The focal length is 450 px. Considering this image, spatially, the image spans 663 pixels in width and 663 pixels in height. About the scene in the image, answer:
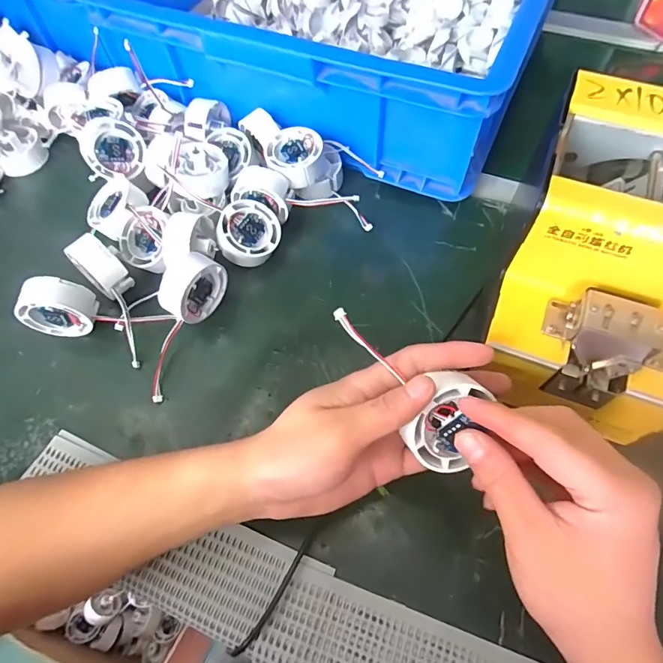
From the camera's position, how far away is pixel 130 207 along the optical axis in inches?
15.71

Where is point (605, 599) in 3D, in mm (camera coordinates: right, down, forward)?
(119, 117, 195)

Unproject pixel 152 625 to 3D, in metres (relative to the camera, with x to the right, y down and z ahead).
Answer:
(-0.318, 0.523, 0.796)

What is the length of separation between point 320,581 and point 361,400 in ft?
0.42

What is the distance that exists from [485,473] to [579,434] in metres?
0.05

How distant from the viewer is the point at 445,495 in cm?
30.2

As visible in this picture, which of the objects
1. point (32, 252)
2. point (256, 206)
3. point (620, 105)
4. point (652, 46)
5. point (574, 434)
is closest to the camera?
point (574, 434)

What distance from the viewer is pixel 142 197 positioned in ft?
1.35

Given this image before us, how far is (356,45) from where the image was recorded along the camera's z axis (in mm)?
494

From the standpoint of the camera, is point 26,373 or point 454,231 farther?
point 454,231

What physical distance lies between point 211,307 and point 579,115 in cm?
30.0

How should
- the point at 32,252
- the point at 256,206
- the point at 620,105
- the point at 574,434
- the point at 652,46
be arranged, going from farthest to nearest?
the point at 652,46
the point at 32,252
the point at 256,206
the point at 620,105
the point at 574,434

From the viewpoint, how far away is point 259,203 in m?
0.40

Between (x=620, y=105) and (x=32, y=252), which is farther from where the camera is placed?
(x=32, y=252)

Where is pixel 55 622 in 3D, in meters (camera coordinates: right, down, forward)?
(-0.468, 0.495, 0.762)

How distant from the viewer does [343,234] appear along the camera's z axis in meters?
0.42

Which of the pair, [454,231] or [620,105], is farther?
[454,231]

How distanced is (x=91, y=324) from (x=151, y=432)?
10.9 centimetres

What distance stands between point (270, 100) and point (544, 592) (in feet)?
1.49

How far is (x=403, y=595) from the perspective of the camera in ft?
0.94

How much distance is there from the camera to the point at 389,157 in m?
0.44

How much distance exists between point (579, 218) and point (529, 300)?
62 millimetres

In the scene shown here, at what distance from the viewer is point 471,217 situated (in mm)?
431
